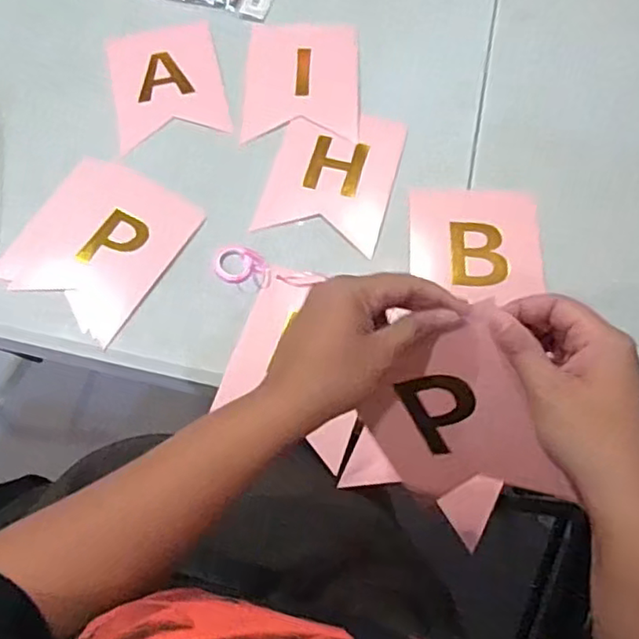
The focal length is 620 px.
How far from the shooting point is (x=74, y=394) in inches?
49.11

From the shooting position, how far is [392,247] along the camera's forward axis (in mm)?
605

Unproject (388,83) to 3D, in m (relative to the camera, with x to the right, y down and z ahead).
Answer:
(0.071, -0.253, 0.688)

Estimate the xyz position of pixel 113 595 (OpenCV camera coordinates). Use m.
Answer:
(-0.104, 0.139, 0.296)

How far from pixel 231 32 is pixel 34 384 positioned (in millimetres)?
848

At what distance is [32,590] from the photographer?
286 millimetres

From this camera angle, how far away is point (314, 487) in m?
0.513

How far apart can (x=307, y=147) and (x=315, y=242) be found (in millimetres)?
113

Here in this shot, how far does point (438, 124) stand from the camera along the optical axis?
0.668 meters

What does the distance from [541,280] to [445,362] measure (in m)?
0.235

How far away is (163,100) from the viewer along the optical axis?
66.6cm

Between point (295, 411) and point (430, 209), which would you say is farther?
point (430, 209)

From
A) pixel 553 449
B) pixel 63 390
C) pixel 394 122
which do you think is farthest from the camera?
pixel 63 390

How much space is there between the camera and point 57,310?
551 millimetres

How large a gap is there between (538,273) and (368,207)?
16.9cm

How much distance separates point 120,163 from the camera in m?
0.630

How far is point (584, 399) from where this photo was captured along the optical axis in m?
0.340

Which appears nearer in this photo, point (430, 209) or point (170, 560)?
point (170, 560)

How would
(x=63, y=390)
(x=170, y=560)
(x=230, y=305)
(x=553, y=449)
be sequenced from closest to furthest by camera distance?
(x=170, y=560), (x=553, y=449), (x=230, y=305), (x=63, y=390)

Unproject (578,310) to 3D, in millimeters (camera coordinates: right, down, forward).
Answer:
(142, -4, 364)

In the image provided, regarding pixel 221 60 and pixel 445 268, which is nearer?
pixel 445 268

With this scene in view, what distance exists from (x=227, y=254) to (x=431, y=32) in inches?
14.22

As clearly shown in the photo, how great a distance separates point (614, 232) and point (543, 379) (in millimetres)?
333
